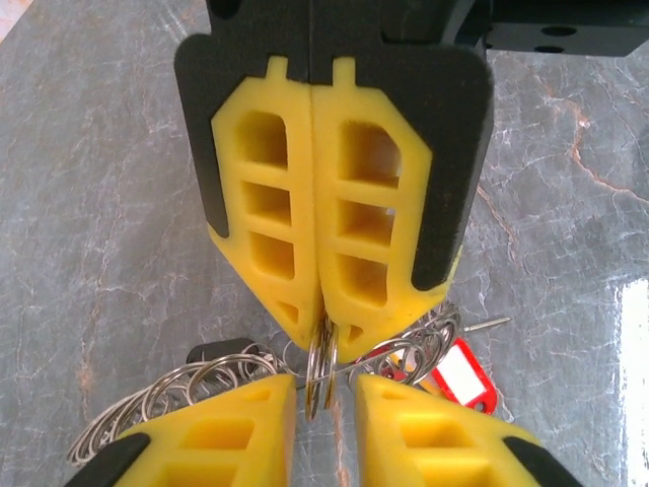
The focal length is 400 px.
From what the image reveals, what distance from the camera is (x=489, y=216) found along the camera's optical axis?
0.787ft

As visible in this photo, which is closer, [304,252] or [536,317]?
[304,252]

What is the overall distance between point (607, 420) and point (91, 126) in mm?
442

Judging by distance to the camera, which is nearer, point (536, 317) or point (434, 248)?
point (434, 248)

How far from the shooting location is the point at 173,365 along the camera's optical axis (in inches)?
9.76

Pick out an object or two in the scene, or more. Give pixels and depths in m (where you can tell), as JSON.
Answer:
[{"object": "keys", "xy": [462, 373], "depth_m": 0.195}, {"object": "keyring", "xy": [320, 367]}]

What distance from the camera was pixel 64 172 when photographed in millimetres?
353

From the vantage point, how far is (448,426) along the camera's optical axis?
0.233 ft

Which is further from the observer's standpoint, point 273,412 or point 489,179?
point 489,179

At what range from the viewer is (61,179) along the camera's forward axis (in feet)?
1.15

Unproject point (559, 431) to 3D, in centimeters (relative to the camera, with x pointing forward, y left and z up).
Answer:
(18.6, -11.3, -8.8)

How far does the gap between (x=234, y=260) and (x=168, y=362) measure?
0.624ft

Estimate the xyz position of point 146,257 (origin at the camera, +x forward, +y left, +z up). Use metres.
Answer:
(0.290, 0.126, -0.009)

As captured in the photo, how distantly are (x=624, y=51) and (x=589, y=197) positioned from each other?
0.17m

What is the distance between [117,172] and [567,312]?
0.34 m

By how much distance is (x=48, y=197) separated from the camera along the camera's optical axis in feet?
1.13

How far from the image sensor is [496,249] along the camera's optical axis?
0.756 feet

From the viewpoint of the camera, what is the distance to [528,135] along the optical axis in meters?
0.26
